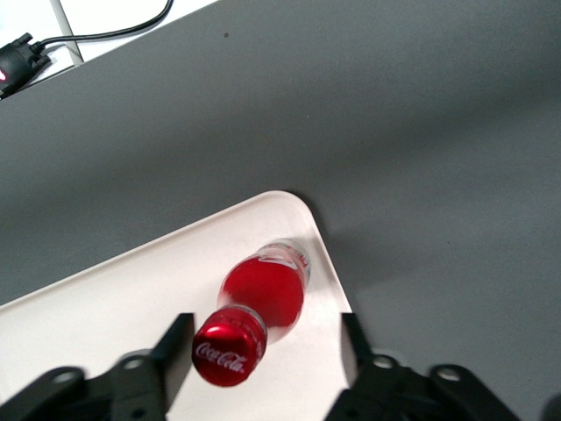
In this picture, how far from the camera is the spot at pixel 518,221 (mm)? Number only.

295

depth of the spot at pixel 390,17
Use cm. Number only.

30.3

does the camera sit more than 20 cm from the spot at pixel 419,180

yep

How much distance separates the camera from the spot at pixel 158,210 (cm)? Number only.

32.3

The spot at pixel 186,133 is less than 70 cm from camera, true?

yep

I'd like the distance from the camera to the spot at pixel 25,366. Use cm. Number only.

33.5

